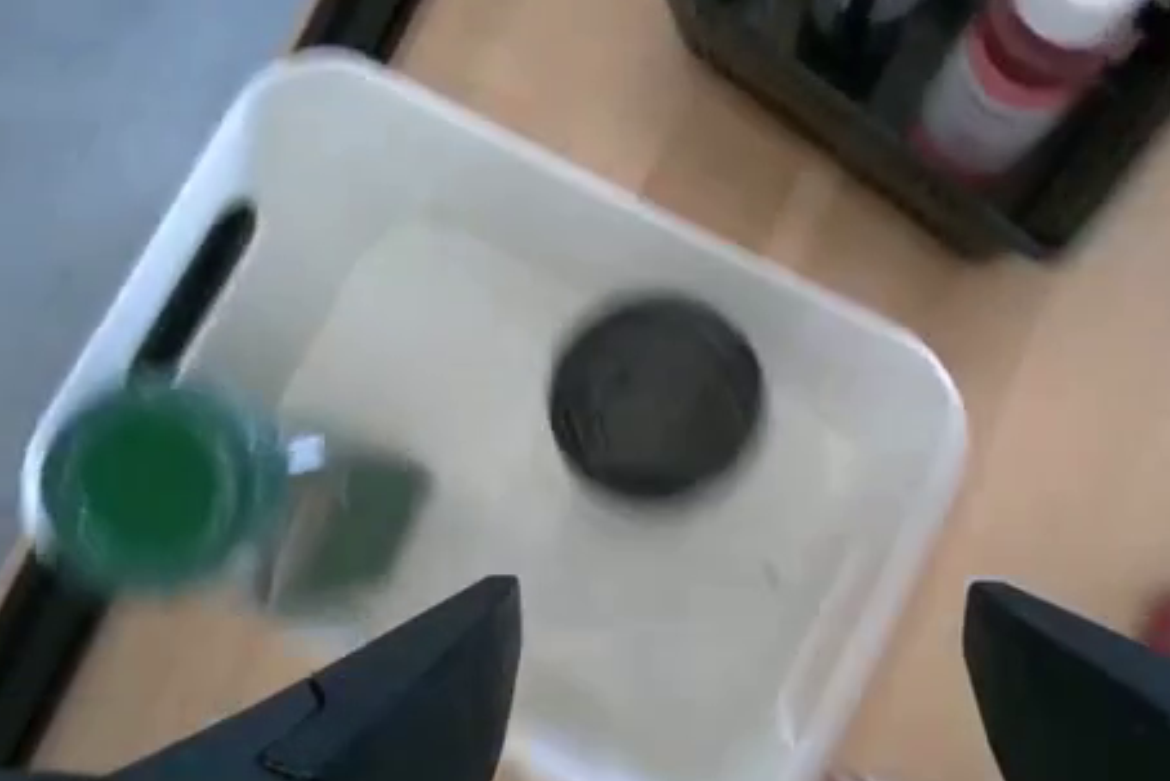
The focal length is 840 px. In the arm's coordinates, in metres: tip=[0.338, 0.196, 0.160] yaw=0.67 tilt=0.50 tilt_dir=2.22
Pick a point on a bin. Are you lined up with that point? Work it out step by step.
Bin: at (913, 408)
Where the gripper would land: (690, 604)
Error right in the picture ~ 0.055 m
Error up in the picture ~ 0.050 m
Picture right, in the arm's axes = (cos(yaw), sin(yaw)) = (cos(0.67), sin(0.67)) = (0.784, 0.621)
Picture up, in the arm's axes = (-sin(yaw), cos(yaw)) = (-0.621, 0.784)
Move = error right * picture right + error up * picture up = 0.055 * (0.784, 0.621) + 0.050 * (-0.621, 0.784) = (0.012, 0.073) m
Goal = tip + move = (0.338, 0.196) + (0.012, 0.073) = (0.350, 0.269) m
Distance to move = sqrt(0.012**2 + 0.073**2) = 0.074 m
Lined up (within 0.02 m)? 0.074 >= 0.02, so no
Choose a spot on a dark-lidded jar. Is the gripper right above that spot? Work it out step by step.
Dark-lidded jar: at (655, 398)
Where the gripper would land: (690, 604)
Error right in the picture ~ -0.011 m
Error up in the picture ~ 0.041 m
Picture right, in the arm's axes = (cos(yaw), sin(yaw)) = (cos(0.67), sin(0.67)) = (0.784, 0.621)
Picture up, in the arm's axes = (-sin(yaw), cos(yaw)) = (-0.621, 0.784)
Move = error right * picture right + error up * picture up = -0.011 * (0.784, 0.621) + 0.041 * (-0.621, 0.784) = (-0.034, 0.025) m
Goal = tip + move = (0.338, 0.196) + (-0.034, 0.025) = (0.304, 0.221) m
Distance to move = sqrt((-0.034)**2 + 0.025**2) = 0.042 m
Lined up (within 0.02 m)? 0.042 >= 0.02, so no
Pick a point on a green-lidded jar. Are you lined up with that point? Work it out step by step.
Green-lidded jar: at (155, 483)
Where the gripper would land: (690, 604)
Error right in the picture ~ -0.108 m
Error up in the picture ~ 0.024 m
Picture right, in the arm's axes = (cos(yaw), sin(yaw)) = (cos(0.67), sin(0.67)) = (0.784, 0.621)
Picture up, in the arm's axes = (-sin(yaw), cos(yaw)) = (-0.621, 0.784)
Move = error right * picture right + error up * picture up = -0.108 * (0.784, 0.621) + 0.024 * (-0.621, 0.784) = (-0.100, -0.048) m
Goal = tip + move = (0.338, 0.196) + (-0.100, -0.048) = (0.238, 0.148) m
Distance to move = sqrt((-0.100)**2 + (-0.048)**2) = 0.111 m
Lined up (within 0.02 m)? 0.111 >= 0.02, so no
